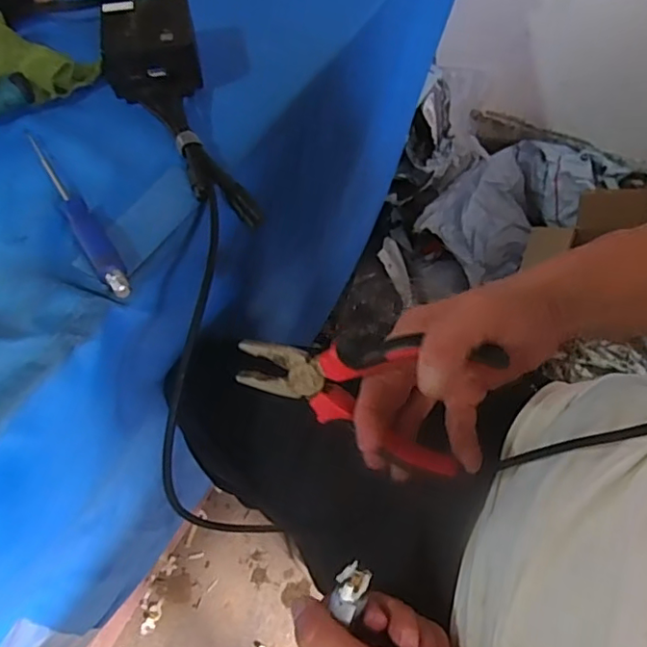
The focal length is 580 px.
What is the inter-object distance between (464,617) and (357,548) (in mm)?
235

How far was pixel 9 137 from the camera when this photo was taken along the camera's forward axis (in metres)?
0.46

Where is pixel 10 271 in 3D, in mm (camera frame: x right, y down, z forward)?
(-210, -35, 387)

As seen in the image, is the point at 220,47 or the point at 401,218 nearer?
the point at 220,47

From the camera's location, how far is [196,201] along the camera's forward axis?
0.42 m

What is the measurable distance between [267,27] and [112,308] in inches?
13.12

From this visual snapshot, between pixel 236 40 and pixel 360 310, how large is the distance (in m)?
0.60

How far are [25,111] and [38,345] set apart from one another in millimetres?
229

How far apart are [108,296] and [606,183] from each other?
0.86m

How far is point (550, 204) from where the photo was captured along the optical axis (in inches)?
38.32

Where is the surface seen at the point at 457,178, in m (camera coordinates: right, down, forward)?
(0.230, -0.248, 0.989)

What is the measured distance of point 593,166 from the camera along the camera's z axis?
0.93 metres

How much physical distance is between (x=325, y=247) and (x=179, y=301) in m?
0.34

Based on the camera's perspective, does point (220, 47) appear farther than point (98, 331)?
Yes

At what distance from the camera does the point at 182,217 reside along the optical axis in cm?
42.0

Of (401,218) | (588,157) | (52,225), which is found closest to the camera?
(52,225)

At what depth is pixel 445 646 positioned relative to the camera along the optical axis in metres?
0.33

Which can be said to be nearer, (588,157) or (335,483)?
(335,483)

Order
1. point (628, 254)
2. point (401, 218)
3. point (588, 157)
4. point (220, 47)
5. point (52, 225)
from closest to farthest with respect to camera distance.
point (628, 254) < point (52, 225) < point (220, 47) < point (588, 157) < point (401, 218)

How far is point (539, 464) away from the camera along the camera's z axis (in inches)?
13.63

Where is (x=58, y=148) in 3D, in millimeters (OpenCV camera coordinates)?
(-208, -137, 454)

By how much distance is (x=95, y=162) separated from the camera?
446 mm

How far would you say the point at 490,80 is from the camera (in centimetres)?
93.2
